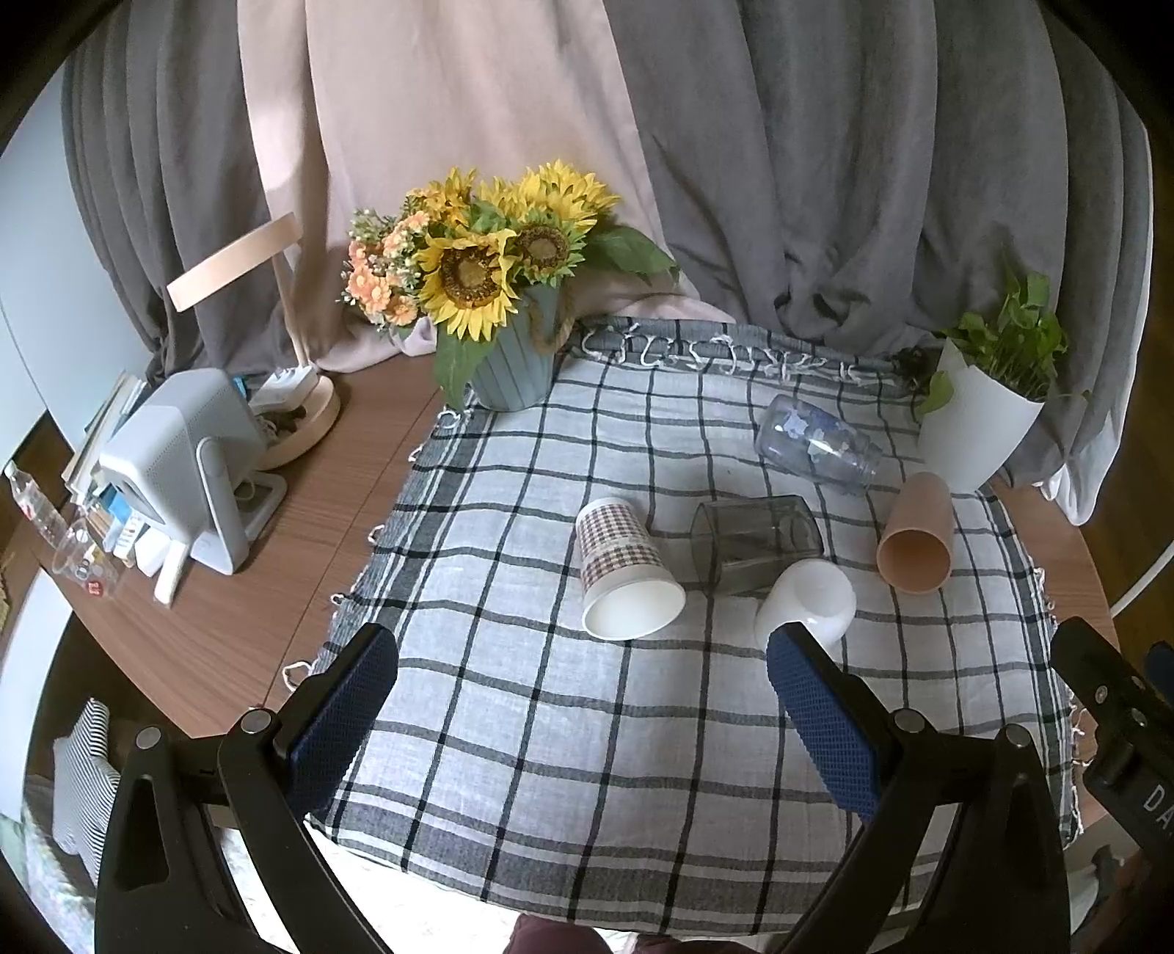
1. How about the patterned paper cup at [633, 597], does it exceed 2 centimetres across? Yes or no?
yes
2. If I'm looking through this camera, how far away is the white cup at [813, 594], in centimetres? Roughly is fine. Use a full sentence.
From where the picture was taken, the white cup at [813, 594] is about 27 centimetres away.
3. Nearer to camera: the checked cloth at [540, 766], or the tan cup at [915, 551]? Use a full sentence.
Measured from the camera, the closer of the checked cloth at [540, 766] and the tan cup at [915, 551] is the checked cloth.
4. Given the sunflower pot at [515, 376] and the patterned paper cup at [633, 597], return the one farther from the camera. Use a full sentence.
Of the sunflower pot at [515, 376] and the patterned paper cup at [633, 597], the camera is farther from the sunflower pot.
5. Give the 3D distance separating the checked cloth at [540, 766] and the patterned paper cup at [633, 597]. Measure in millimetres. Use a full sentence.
Between the checked cloth at [540, 766] and the patterned paper cup at [633, 597], the distance is 135 millimetres.
